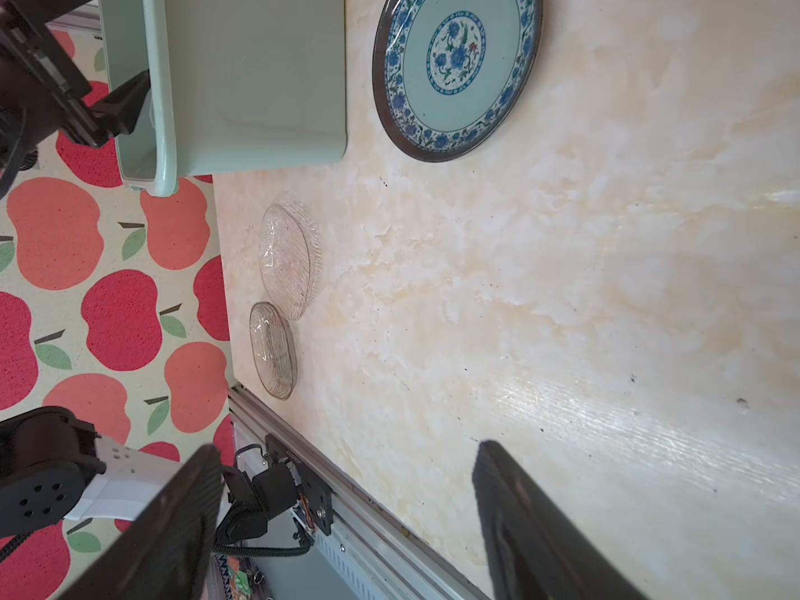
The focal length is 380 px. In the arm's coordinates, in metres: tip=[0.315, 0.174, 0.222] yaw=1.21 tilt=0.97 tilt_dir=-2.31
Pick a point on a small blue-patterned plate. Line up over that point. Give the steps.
Small blue-patterned plate: at (462, 14)
Going straight down, the gripper lands at: (632, 304)
Error right in the image ~ -0.120 m
Error up in the image ~ 0.180 m
Image right, in the arm's axes = (cos(yaw), sin(yaw)) = (cos(1.21), sin(1.21)) = (0.353, 0.936)
Image up, in the arm's axes = (-sin(yaw), cos(yaw)) = (-0.936, 0.353)
Move = error right * image right + error up * image up = -0.120 * (0.353, 0.936) + 0.180 * (-0.936, 0.353) = (-0.211, -0.049) m
Goal = tip + move = (0.315, 0.174) + (-0.211, -0.049) = (0.104, 0.125) m
Distance to move = sqrt((-0.211)**2 + (-0.049)**2) = 0.217 m
Lined up before moving (within 0.02 m)? 0.217 >= 0.02, so no
